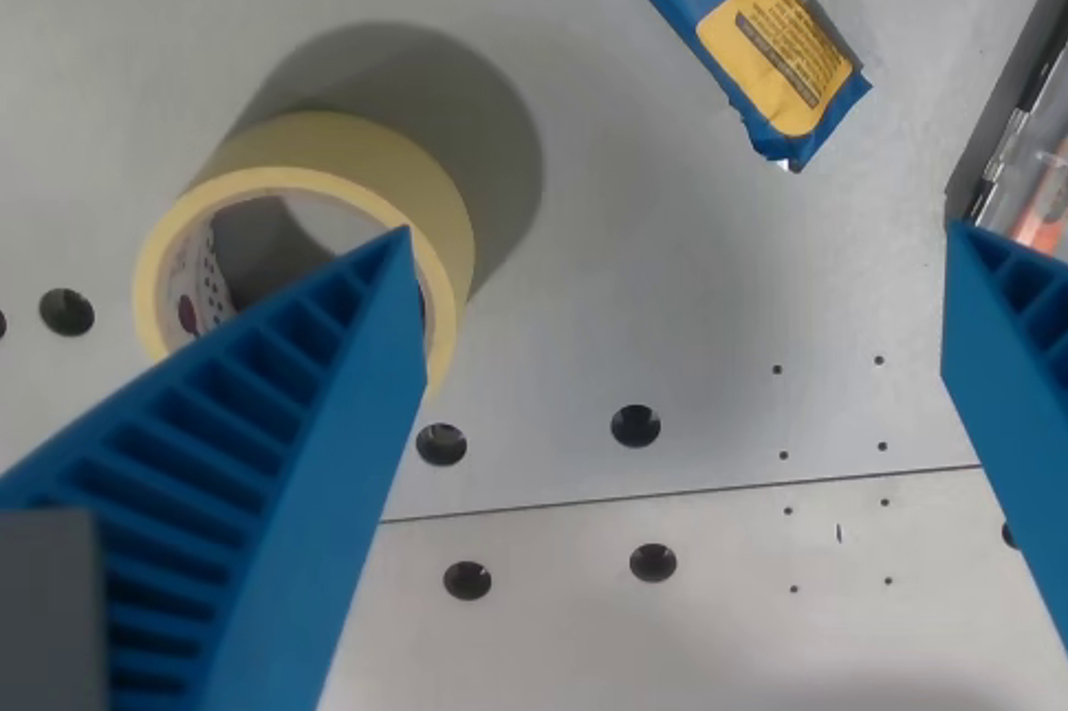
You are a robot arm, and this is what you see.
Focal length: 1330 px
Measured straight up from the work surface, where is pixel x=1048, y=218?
1.7 cm
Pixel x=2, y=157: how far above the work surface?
0.0 cm
